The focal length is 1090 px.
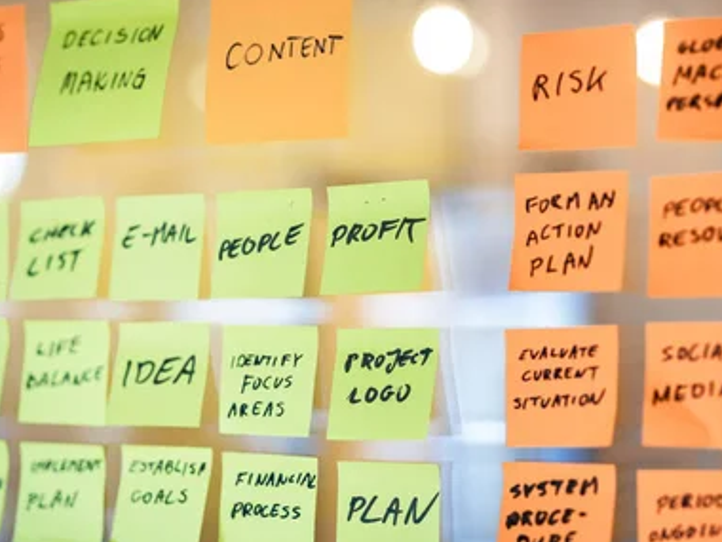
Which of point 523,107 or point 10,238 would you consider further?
point 10,238

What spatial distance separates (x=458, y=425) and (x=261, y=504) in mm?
186

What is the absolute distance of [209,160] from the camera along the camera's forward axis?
3.27 ft

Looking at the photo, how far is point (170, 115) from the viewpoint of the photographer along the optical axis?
1009 millimetres

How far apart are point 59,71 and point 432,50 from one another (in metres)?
0.35

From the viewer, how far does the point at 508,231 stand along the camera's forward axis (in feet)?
2.92

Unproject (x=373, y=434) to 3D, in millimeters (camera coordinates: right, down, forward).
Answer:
(10, 135, 899)

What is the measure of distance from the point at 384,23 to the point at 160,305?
319 mm

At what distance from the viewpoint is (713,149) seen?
83 cm

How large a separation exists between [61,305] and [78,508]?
19 cm

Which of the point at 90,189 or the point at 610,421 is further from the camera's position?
the point at 90,189

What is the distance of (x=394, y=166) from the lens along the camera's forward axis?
920 millimetres

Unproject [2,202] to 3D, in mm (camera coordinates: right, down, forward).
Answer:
(-338, -64, 1057)

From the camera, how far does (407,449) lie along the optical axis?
897 millimetres

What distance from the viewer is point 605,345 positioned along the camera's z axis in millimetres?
848

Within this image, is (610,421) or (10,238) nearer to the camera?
(610,421)

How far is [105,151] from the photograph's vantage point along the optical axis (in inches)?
40.7

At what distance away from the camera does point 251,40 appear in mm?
971

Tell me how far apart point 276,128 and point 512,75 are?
8.2 inches

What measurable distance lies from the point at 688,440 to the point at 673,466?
27 millimetres

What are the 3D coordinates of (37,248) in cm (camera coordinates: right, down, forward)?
(-30, -2, 103)
